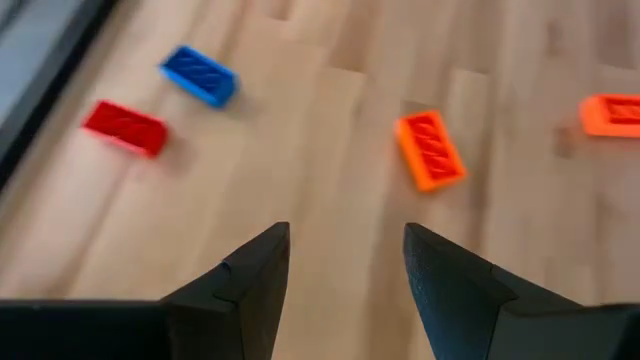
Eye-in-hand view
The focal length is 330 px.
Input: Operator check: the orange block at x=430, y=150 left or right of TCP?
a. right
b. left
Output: a.
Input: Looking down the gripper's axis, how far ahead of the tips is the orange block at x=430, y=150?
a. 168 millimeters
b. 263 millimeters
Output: a.
